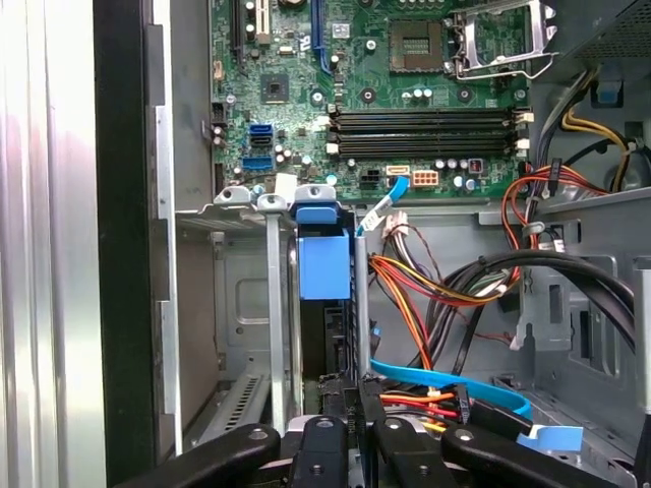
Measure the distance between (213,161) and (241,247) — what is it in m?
0.070

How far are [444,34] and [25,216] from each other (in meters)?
0.361

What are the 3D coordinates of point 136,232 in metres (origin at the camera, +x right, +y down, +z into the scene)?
(-0.071, -0.006, 0.150)

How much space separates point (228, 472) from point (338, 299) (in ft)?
0.287

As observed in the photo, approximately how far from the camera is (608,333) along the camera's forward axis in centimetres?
28.2

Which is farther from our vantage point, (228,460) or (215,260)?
(215,260)

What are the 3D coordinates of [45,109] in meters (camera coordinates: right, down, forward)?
(-0.226, -0.113, 0.321)

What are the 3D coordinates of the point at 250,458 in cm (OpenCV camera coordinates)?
(-1.8, 5.1, 9.7)

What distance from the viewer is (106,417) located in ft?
0.489

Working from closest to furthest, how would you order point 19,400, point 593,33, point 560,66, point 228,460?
1. point 228,460
2. point 593,33
3. point 560,66
4. point 19,400

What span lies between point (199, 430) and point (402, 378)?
0.373ft

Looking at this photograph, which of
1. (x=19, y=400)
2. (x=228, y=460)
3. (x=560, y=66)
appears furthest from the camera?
(x=19, y=400)

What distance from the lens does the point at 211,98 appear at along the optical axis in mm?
305

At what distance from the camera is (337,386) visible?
0.162 m

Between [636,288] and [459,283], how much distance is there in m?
0.108

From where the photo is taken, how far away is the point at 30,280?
1.050 feet

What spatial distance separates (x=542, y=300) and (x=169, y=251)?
9.35 inches

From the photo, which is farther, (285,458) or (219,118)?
(219,118)

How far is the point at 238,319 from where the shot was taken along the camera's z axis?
1.049 feet

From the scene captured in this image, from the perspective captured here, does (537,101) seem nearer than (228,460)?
No

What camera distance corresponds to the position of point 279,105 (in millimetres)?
307

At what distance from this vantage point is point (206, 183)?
297mm

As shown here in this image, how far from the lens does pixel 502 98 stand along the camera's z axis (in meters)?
0.311
